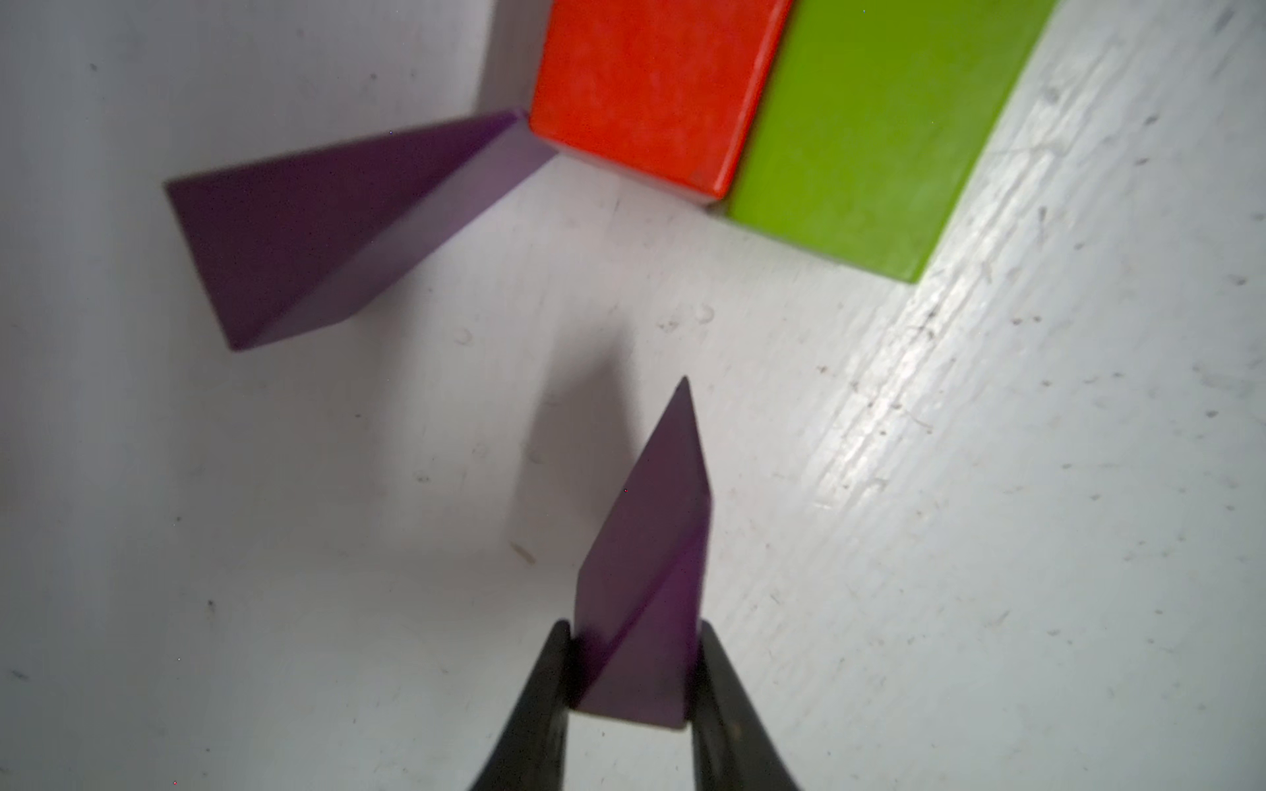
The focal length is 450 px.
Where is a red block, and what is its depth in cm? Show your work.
Position in the image: (653, 70)
Edge pixels: (548, 35), (756, 105)
Size in pixels = sqrt((756 - 548)**2 + (105 - 35)**2) = 219 px
True size ~ 2.8 cm
Distance = focal length * true size / size in pixels = 450 * 2.8 / 219 = 5.8 cm
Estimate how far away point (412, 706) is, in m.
0.144
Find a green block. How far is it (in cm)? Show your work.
Position in the image: (890, 84)
Edge pixels: (772, 70), (985, 142)
Size in pixels = sqrt((985 - 772)**2 + (142 - 70)**2) = 225 px
True size ~ 2.9 cm
Distance = focal length * true size / size in pixels = 450 * 2.9 / 225 = 5.8 cm
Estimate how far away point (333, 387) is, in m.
0.110
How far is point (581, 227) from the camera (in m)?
0.093
